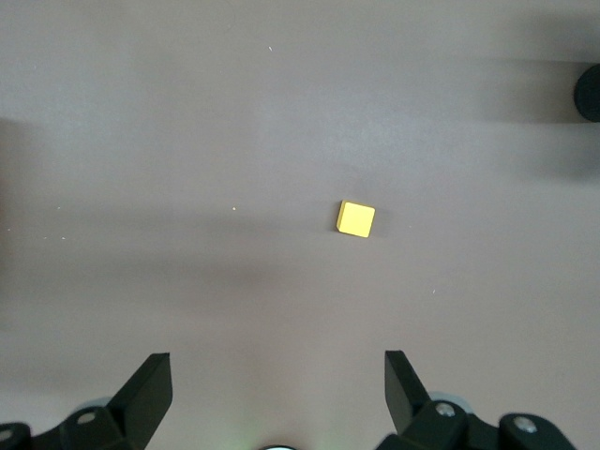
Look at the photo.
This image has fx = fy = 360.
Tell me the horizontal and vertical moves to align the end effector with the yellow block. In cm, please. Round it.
Right 10 centimetres, up 2 centimetres.

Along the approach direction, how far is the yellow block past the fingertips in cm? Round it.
44 centimetres.

